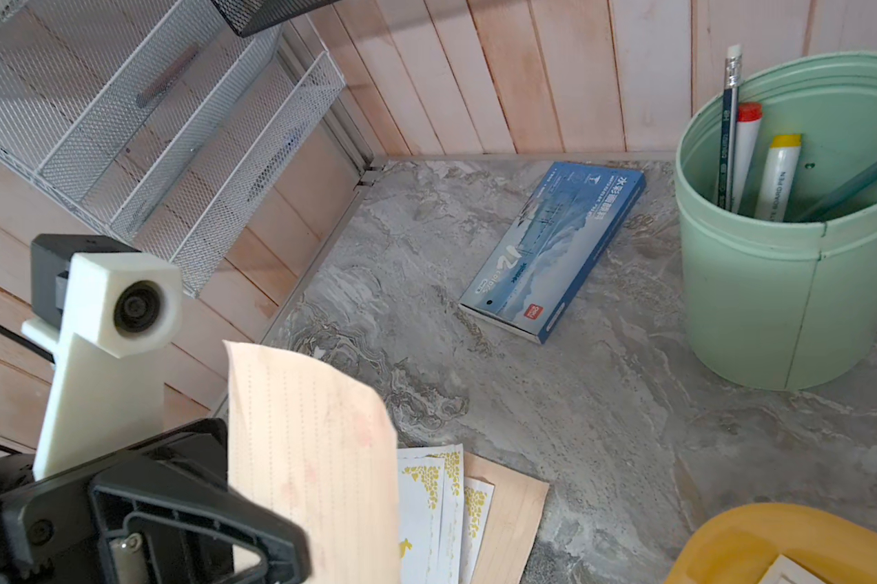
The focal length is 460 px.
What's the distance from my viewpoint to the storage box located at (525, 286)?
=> ~453 millimetres
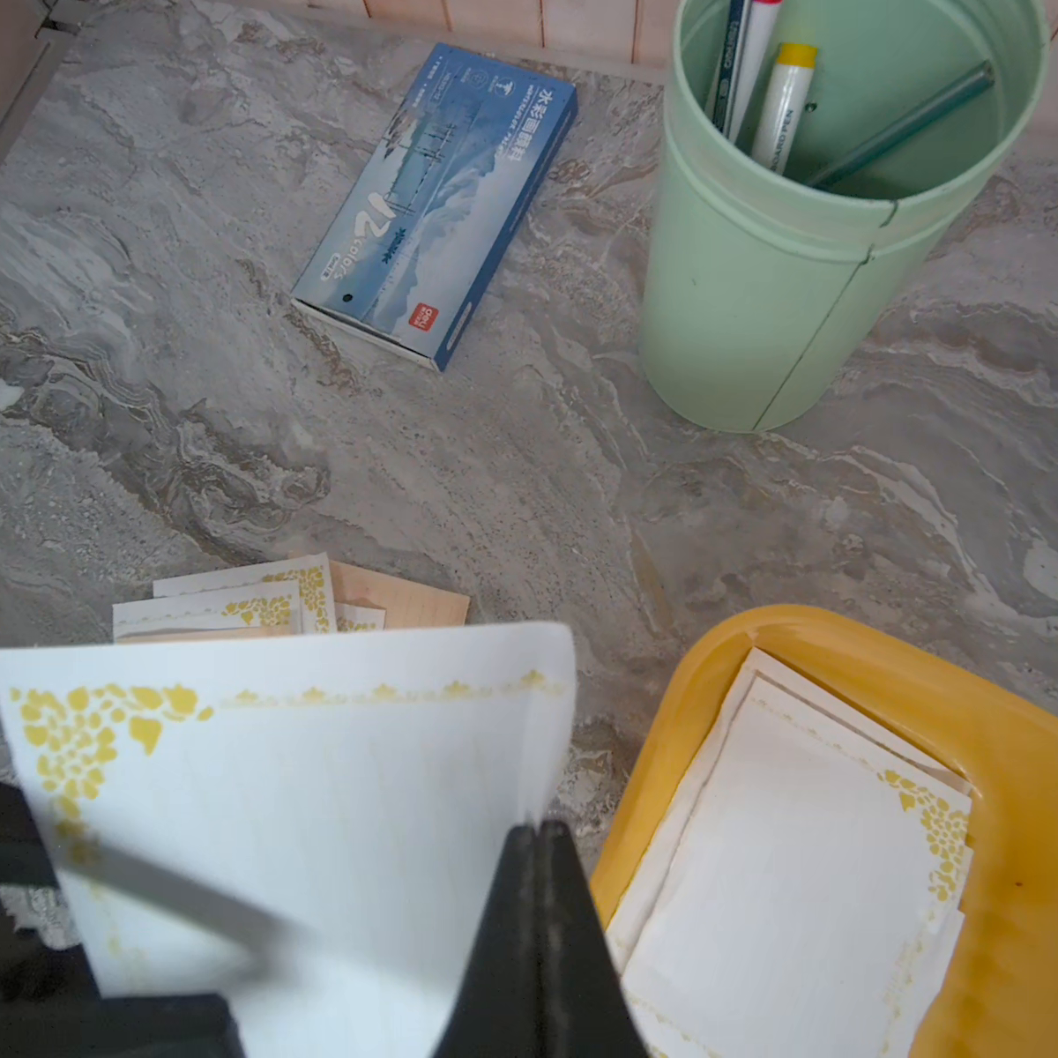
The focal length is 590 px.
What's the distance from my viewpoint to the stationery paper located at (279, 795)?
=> ~96 millimetres
